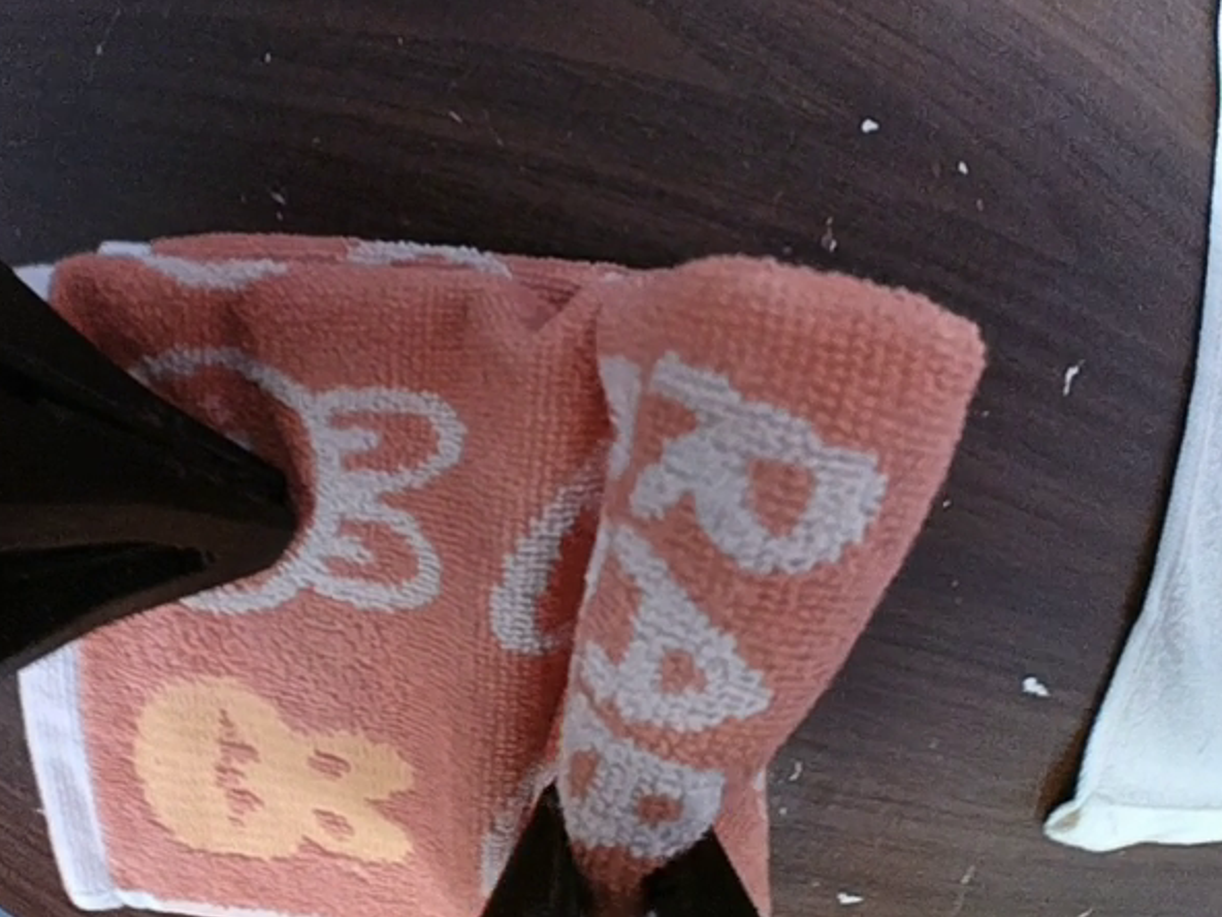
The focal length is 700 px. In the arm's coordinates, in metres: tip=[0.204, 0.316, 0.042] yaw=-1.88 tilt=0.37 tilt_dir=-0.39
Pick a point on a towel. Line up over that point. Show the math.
Towel: at (566, 535)
Going straight down, the gripper lands at: (618, 812)
Gap right in the image ≈ -0.006 m
Gap up in the image ≈ 0.041 m
Image right, in the arm's axes = (cos(yaw), sin(yaw)) = (cos(-1.88), sin(-1.88)) = (-0.304, -0.953)
Image up, in the arm's axes = (-sin(yaw), cos(yaw)) = (0.953, -0.304)
Move = gap right * image right + gap up * image up = -0.006 * (-0.304, -0.953) + 0.041 * (0.953, -0.304) = (0.041, -0.007) m
Target = tip + move = (0.204, 0.316) + (0.041, -0.007) = (0.245, 0.309) m
Distance to move = sqrt(0.041^2 + (-0.007)^2) = 0.042 m
Lined up before the move (within 0.02 m)? 0.042 >= 0.02, so no
